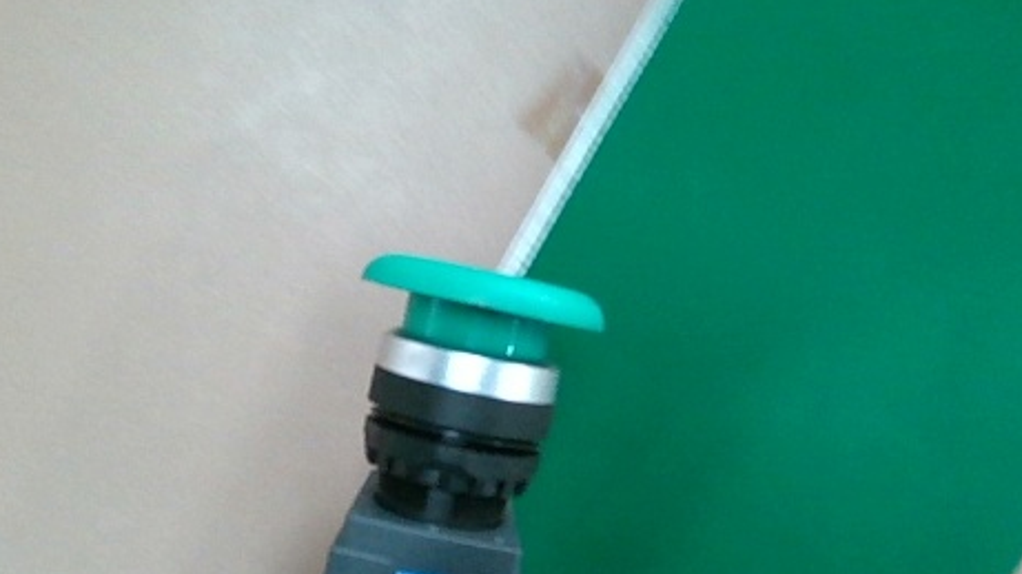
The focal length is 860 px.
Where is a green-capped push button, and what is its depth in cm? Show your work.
Position in the image: (475, 311)
Edge pixels: (473, 351), (490, 270)
Apparent size = √((490 − 473)² + (351 − 270)²) = 83 px
Real size ≈ 1.2 cm
Distance from the camera = focal length × real size ÷ apparent size = 860 × 1.2 ÷ 83 = 12.4 cm
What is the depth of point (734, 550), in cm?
20.9
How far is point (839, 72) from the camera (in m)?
0.199
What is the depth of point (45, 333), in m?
0.264
